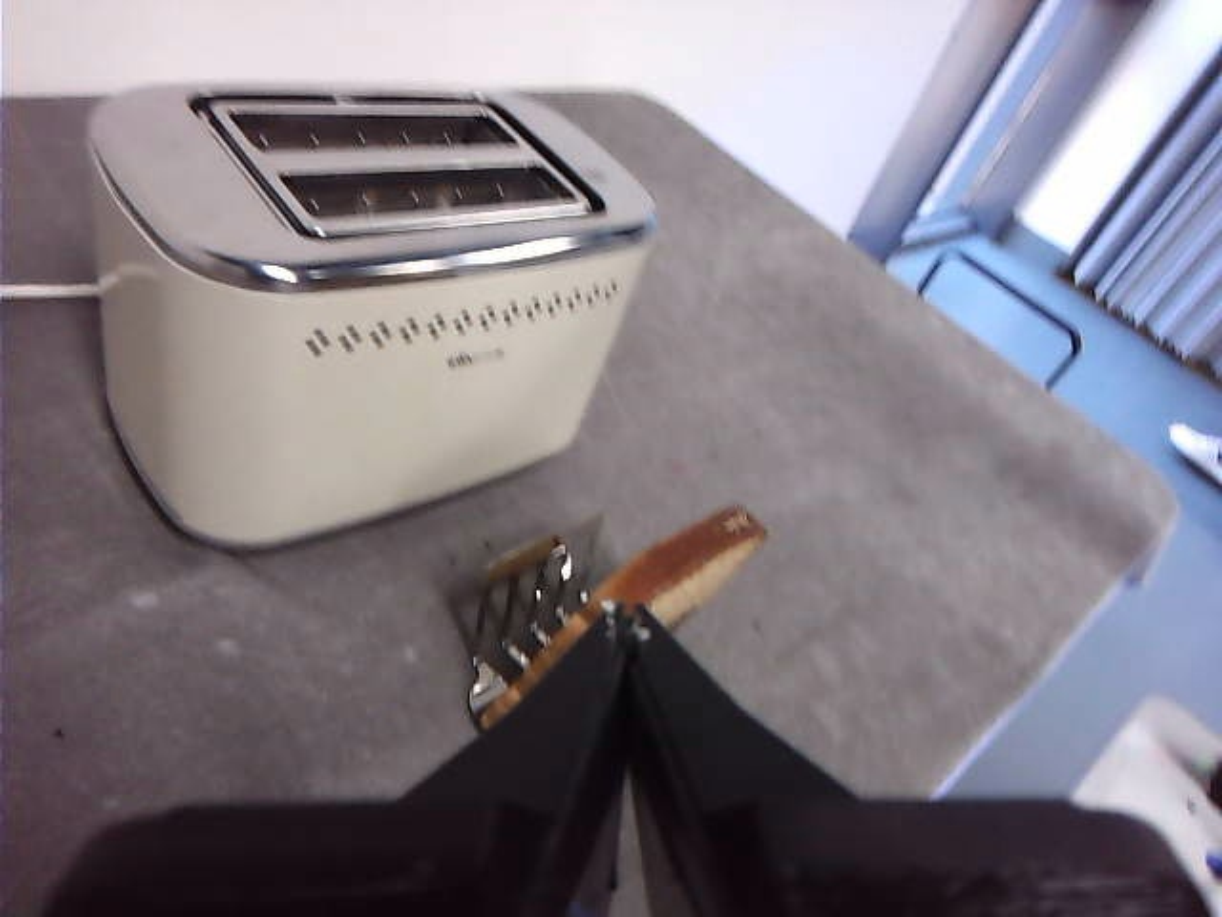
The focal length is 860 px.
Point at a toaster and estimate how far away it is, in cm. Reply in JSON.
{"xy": [367, 291], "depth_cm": 34.7}
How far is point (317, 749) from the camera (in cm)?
38.2
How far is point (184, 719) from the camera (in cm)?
37.3
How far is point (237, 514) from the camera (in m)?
0.405
